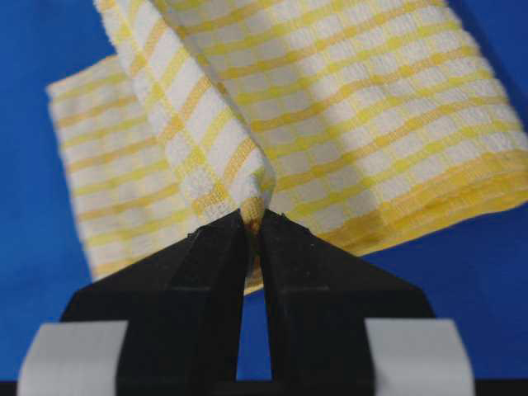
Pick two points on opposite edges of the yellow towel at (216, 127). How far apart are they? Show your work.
Real span ≈ 20.8 cm
Opposite edges: (60, 142), (507, 102)
Apparent span = √((507 − 60)² + (142 − 102)²) = 449 px
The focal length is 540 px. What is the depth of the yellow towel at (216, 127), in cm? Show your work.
Depth = focal length × real span ÷ apparent span = 540 × 20.8 ÷ 449 = 25.0 cm
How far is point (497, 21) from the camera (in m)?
0.246
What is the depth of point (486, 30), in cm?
24.6
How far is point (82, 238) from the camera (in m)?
0.261
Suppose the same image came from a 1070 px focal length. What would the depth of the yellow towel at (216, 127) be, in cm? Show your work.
Depth = focal length × real span ÷ apparent span = 1070 × 20.8 ÷ 449 = 49.6 cm
